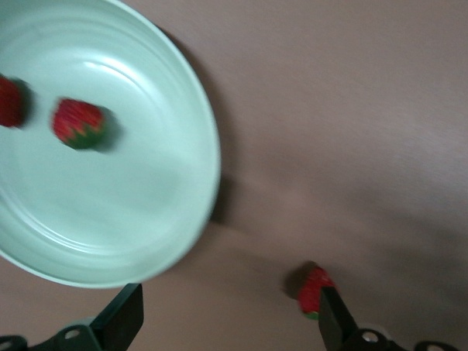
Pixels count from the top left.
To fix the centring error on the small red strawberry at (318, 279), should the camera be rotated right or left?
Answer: right
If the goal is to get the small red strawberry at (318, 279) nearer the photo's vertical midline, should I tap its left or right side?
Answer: right
